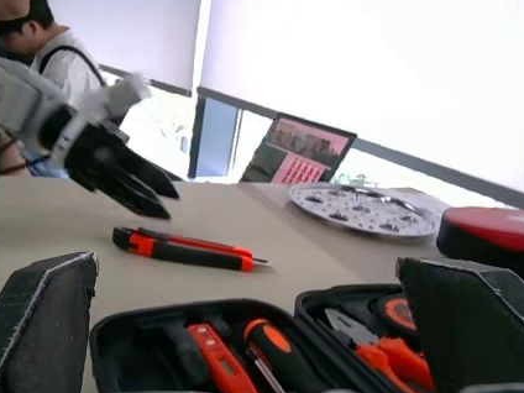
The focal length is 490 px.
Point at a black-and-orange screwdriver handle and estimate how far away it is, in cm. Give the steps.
Location: (127, 239)
Edges: (112, 236), (253, 270)
Size in pixels = √((253 - 112)² + (270 - 236)²) = 145 px
Real size ≈ 13.4 cm
Distance from the camera = focal length · real size / size in pixels = 490 · 13.4 / 145 = 45.3 cm
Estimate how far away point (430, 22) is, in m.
0.945
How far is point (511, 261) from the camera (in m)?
0.469
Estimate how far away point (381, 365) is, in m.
0.303
